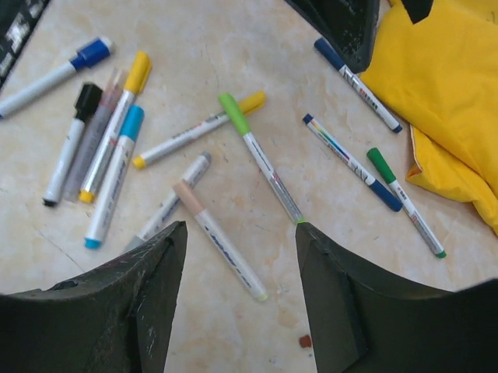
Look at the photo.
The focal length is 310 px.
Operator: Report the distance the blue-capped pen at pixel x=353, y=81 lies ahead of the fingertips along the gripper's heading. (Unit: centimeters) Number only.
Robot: 23.5
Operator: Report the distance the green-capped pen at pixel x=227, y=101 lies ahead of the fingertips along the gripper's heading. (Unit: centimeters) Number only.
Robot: 15.6
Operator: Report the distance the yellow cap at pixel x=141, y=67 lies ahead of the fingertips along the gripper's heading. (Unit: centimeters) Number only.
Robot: 17.5
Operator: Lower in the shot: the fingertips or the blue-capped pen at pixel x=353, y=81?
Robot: the fingertips
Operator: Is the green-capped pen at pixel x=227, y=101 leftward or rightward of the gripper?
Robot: left
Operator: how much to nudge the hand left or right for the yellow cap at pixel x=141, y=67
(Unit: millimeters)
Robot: left: 91
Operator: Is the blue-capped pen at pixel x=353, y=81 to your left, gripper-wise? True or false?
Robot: false
